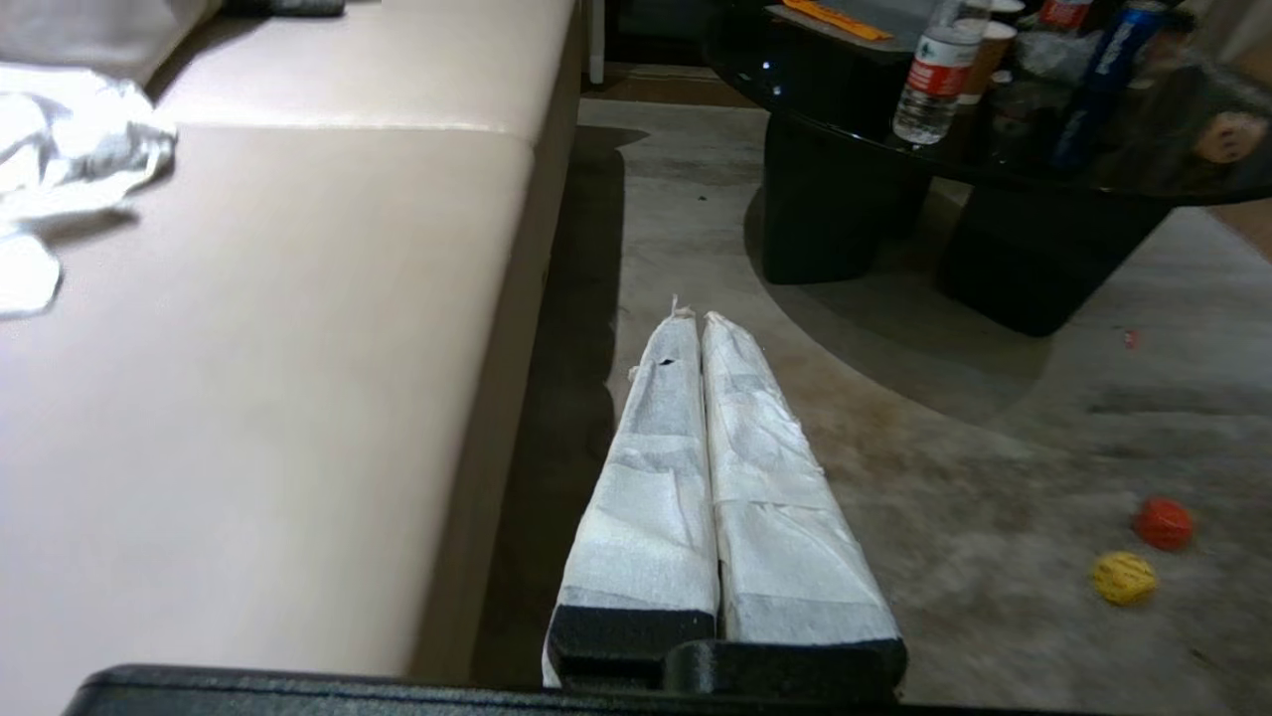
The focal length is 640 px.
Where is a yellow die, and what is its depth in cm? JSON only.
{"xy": [1125, 578], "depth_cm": 81.3}
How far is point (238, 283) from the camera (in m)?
0.518
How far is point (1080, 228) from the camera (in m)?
1.070
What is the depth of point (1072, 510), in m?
0.937
